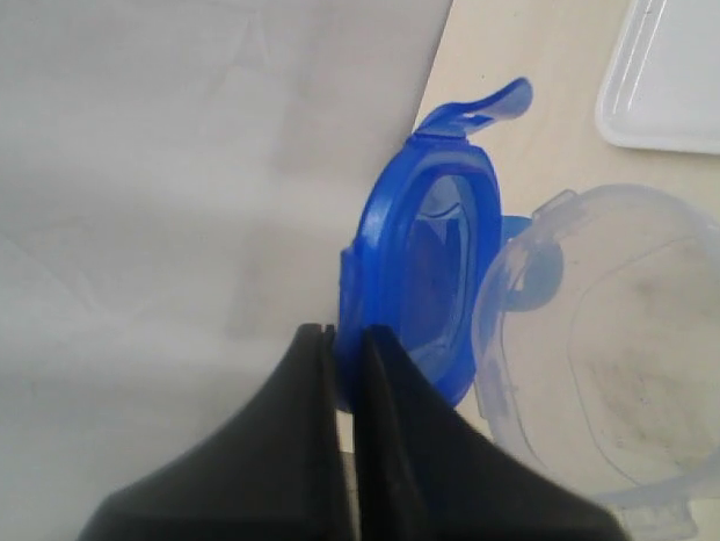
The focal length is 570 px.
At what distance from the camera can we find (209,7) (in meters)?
0.459

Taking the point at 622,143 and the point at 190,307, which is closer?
the point at 622,143

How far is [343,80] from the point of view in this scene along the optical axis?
0.521 m

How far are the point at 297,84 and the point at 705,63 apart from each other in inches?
12.49

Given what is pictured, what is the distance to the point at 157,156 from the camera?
471 millimetres

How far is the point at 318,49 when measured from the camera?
1.652ft

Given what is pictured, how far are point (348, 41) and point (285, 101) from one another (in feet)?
0.266

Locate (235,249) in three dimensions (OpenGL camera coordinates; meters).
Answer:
(-0.113, 0.020, -0.515)

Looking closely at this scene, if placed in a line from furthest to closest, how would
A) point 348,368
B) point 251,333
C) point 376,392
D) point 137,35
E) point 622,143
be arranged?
point 251,333
point 137,35
point 622,143
point 348,368
point 376,392

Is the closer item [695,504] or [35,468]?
[695,504]

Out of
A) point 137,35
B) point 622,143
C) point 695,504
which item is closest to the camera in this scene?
point 695,504

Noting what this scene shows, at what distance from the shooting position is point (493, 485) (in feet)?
0.212

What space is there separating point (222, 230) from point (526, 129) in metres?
0.270

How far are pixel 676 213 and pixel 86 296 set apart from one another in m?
0.429

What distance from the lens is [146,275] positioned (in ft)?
1.601

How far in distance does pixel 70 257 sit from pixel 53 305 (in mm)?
41

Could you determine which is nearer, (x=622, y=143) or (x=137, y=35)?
(x=622, y=143)

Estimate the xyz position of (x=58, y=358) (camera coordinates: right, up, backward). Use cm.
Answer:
(-24.6, -7.1, -47.2)

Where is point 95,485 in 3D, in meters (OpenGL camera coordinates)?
(-0.229, -0.186, -0.508)

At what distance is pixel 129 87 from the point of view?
0.450 meters

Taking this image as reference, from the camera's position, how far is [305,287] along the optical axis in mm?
554

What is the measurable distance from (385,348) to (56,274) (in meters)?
0.428

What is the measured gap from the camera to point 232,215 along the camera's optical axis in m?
0.507
